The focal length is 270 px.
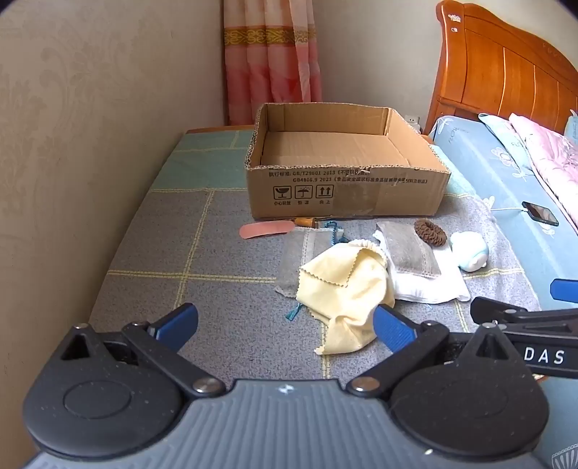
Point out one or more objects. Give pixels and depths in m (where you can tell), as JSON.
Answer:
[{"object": "brown scrunchie", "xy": [430, 232], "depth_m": 0.281}, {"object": "yellow cloth", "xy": [343, 288], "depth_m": 0.248}, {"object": "pink strip", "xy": [266, 229], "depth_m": 0.325}, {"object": "folded white cloth", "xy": [430, 284], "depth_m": 0.257}, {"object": "teal tassel cord", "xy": [332, 229]}, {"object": "grey cloth", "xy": [408, 249], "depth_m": 0.271}]

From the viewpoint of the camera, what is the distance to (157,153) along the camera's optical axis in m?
0.432

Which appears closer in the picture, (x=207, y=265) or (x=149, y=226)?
(x=207, y=265)

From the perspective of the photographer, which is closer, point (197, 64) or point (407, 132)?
point (407, 132)

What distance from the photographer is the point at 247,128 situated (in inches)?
20.71

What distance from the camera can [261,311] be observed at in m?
0.254

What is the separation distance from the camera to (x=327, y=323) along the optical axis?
24.0 cm

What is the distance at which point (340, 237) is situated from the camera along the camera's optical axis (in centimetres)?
30.8

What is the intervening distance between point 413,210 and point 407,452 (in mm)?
335

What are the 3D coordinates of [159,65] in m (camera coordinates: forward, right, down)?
(0.379, -0.233, -0.328)

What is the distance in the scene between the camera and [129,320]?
0.792 feet

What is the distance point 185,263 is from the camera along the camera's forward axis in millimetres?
293

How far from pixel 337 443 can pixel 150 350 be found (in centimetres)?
6.2

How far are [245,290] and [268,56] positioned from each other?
0.798 m

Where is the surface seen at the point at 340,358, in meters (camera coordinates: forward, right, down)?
(0.219, 0.048, 0.103)

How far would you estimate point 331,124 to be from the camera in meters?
0.480

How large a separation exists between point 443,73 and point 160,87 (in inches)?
45.73

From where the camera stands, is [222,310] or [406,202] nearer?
[222,310]
